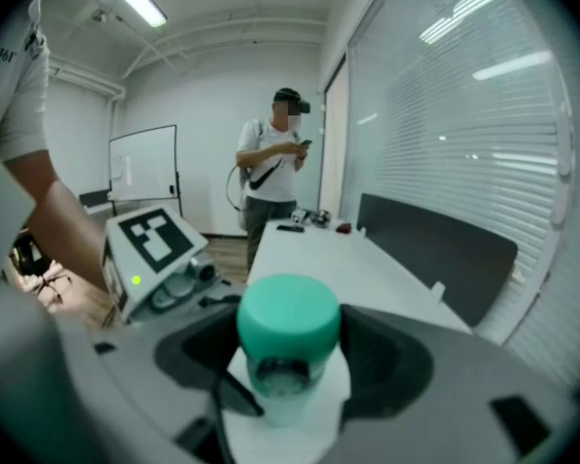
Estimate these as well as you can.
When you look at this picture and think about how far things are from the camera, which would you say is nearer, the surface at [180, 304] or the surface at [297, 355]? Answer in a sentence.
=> Between the surface at [180, 304] and the surface at [297, 355], the one more in the foreground is the surface at [297, 355].
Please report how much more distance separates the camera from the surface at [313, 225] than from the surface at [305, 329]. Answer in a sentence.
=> The distance from the camera to the surface at [313, 225] minus the distance to the surface at [305, 329] comes out to 0.991 metres.
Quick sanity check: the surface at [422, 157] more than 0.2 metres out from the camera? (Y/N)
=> Y
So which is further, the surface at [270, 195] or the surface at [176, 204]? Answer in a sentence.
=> Checking the surface at [270, 195] against the surface at [176, 204], the farther from the camera turns out to be the surface at [176, 204].
